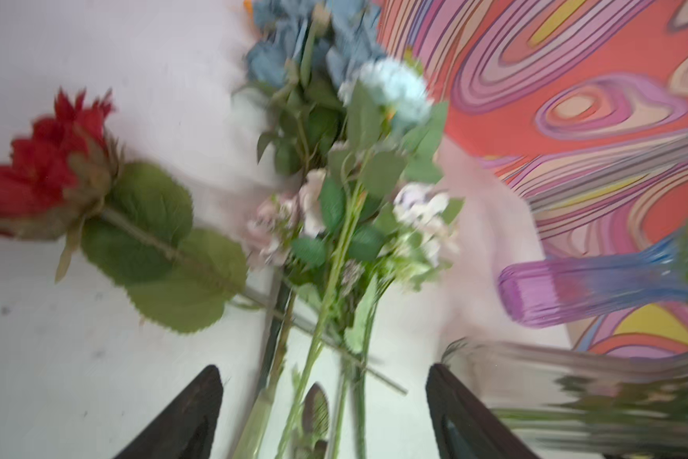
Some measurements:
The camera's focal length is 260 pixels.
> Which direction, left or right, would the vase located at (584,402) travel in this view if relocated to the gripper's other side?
left
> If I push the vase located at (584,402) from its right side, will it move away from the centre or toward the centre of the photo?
toward the centre
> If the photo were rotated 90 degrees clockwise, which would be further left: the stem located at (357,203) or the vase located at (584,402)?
the vase
